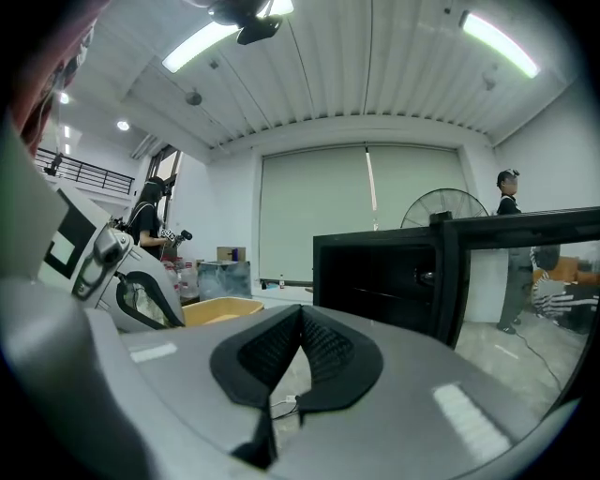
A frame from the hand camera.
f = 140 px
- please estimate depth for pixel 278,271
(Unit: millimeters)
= 2107
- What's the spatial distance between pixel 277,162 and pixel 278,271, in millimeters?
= 1798
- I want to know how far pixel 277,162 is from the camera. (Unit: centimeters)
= 222.6
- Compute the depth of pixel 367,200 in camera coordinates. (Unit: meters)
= 1.862
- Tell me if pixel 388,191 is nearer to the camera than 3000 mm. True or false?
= true
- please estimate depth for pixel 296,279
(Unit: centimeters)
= 204.2
